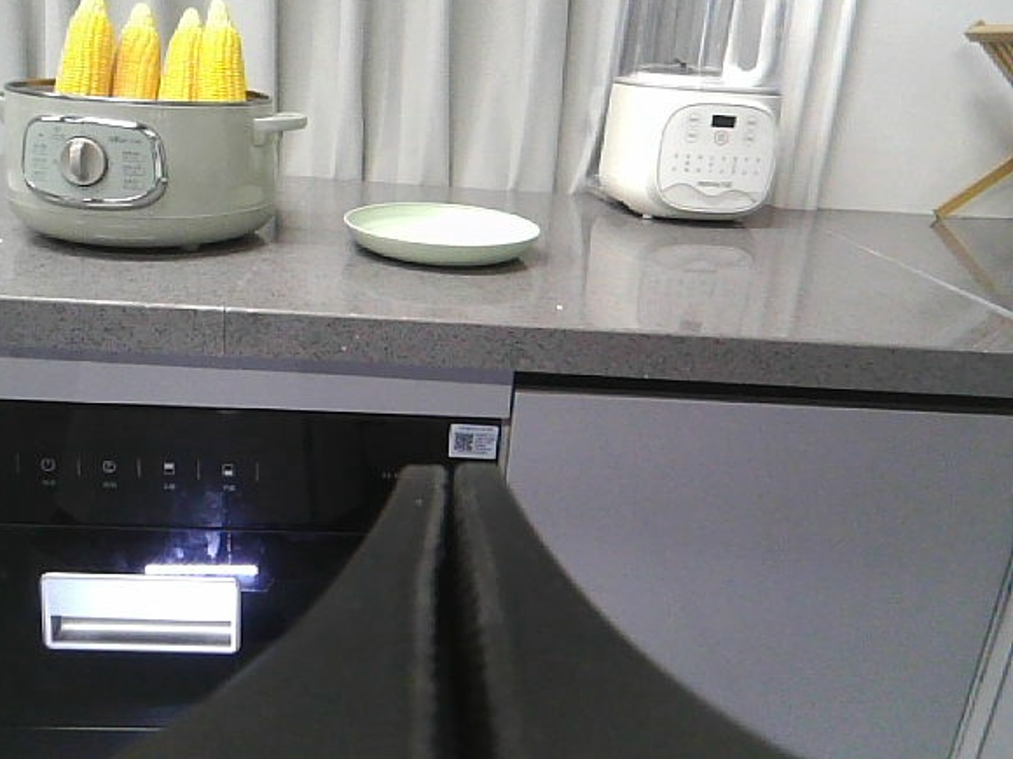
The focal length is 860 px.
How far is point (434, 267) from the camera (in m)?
0.808
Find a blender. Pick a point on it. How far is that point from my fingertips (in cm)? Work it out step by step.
Where the fingertips would meet: pixel (454, 529), depth ~ 12.0 cm
Blender: pixel (702, 68), depth ~ 111.5 cm
Forward = object depth - fingertip depth = 111.5 - 12.0 = 99.5 cm
Right of the fingertips ~ 31.9 cm
Down from the fingertips ~ -34.5 cm
Distance = sqrt(forward**2 + right**2 + down**2) = sqrt(99.5**2 + 31.9**2 + (-34.5)**2) = 110.0 cm
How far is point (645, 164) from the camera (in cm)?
108.1
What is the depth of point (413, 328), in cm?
66.3
